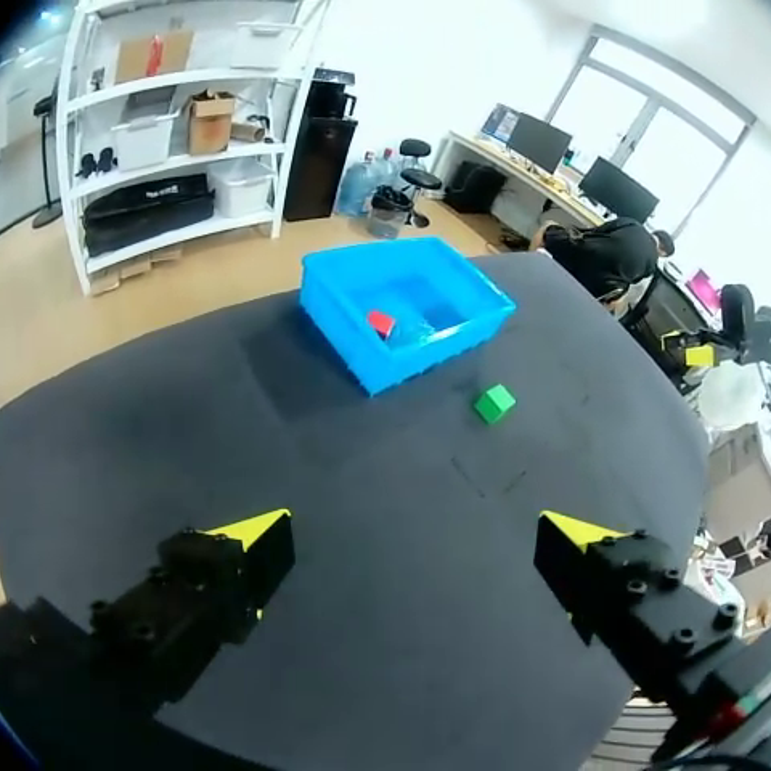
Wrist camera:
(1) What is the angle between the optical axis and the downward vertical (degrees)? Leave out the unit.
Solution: 41
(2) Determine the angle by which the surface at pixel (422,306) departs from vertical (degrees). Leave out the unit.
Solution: 88
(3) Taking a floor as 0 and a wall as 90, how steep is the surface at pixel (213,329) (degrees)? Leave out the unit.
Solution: 0
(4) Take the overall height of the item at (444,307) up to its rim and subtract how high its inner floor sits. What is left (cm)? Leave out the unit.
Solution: 6.8
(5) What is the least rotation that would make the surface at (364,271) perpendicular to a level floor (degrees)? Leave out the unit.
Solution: 6
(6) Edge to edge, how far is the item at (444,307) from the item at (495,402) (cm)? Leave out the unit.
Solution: 5.4
